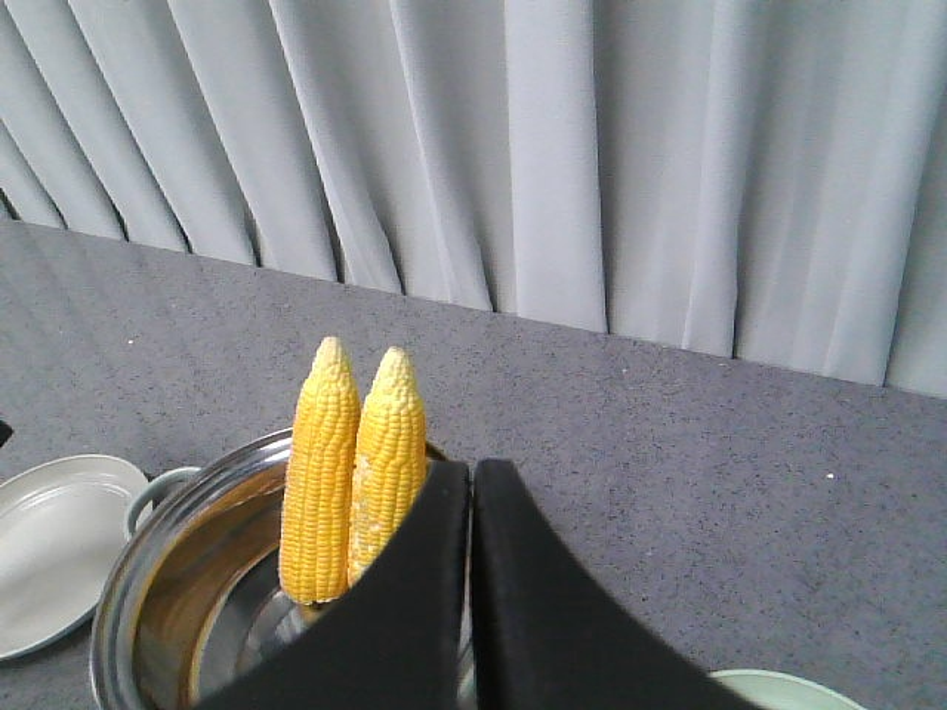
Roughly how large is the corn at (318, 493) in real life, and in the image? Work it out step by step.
Real size: about 17.8 cm
Opposite edges: (311, 602), (329, 338)
Apparent size = sqrt((329 - 311)^2 + (602 - 338)^2) = 265 px
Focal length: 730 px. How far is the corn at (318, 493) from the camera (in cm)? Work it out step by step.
Distance = focal length * real size / apparent size = 730 * 17.8 / 265 = 49.0 cm
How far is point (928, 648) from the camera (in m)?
0.483
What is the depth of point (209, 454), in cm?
71.5
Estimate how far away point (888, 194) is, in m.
0.542
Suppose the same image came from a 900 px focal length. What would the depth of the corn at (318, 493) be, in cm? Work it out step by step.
Distance = focal length * real size / apparent size = 900 * 17.8 / 265 = 60.5 cm
